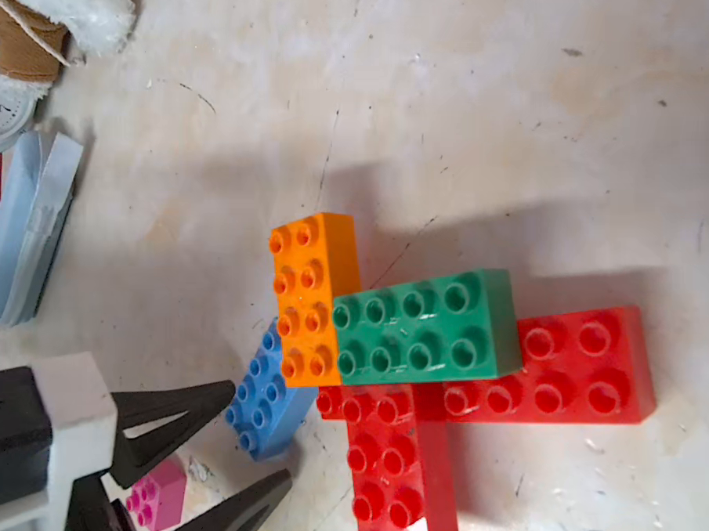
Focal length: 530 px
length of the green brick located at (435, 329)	6.3 centimeters
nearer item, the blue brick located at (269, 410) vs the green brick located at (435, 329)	the green brick
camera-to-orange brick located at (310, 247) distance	20.9 centimeters
